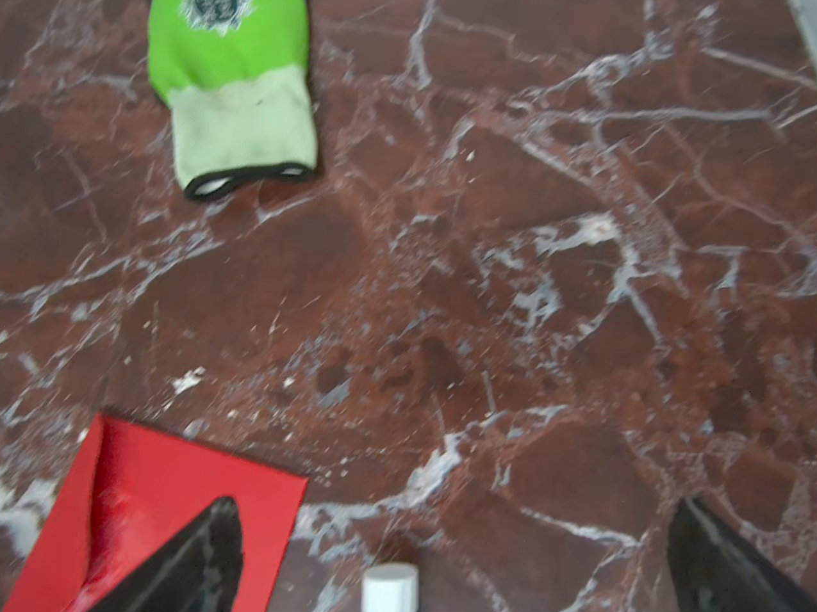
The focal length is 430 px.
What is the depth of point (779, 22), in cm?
31.2
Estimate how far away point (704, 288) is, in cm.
25.0
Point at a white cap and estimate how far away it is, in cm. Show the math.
Position in the image: (391, 581)
Edges: (362, 592), (417, 592)
Size in pixels = 417 - 362 = 55 px
Real size: about 2.3 cm
Distance = focal length * real size / size in pixels = 430 * 2.3 / 55 = 18.0 cm
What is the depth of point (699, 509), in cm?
8.7
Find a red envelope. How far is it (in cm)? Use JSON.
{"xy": [143, 480], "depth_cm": 20.7}
